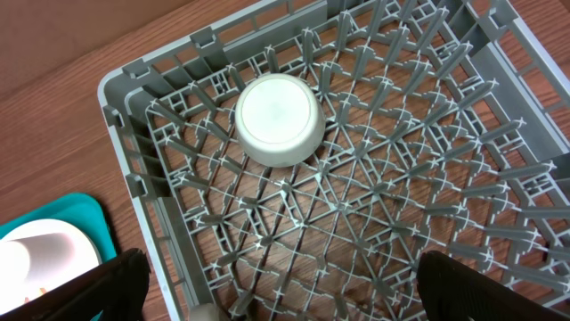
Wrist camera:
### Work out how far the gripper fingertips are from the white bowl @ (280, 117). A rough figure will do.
approximately 25 cm

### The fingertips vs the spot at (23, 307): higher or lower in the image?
higher

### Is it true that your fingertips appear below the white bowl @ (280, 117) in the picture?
yes

